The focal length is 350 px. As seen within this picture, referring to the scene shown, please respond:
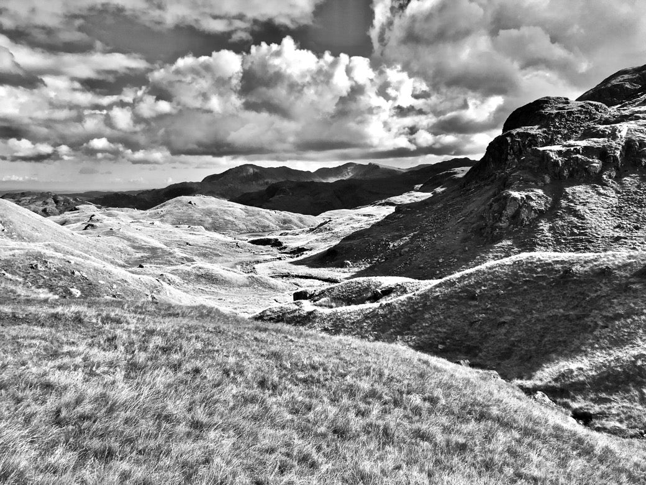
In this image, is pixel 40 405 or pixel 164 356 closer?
pixel 40 405

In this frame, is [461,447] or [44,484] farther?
[461,447]

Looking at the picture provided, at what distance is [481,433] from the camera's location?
32.8ft

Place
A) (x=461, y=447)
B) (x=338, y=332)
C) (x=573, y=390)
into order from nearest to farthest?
(x=461, y=447), (x=573, y=390), (x=338, y=332)

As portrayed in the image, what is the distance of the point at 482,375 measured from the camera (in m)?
19.5

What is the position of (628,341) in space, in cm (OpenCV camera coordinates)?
(2051, 664, 2362)

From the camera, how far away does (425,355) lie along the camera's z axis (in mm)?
20672

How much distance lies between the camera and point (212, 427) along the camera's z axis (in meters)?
7.51

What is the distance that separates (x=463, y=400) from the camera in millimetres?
12164

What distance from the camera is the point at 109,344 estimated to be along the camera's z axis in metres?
11.0

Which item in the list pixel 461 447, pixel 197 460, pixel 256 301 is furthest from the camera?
pixel 256 301

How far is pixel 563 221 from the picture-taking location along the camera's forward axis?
56.6 m

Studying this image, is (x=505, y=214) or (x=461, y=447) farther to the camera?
(x=505, y=214)

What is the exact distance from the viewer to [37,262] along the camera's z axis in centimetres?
3631

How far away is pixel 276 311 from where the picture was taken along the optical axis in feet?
125

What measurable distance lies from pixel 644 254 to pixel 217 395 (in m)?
37.9

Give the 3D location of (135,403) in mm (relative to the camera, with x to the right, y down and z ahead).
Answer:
(-4017, 3444, 7559)

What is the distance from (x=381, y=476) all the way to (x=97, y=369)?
24.3ft

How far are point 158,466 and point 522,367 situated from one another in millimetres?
25365

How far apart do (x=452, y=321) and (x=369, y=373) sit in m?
20.6

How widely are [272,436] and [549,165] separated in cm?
7638

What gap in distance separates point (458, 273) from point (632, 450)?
80.3 ft

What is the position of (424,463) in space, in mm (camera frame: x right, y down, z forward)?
(2258, 4910, 7836)
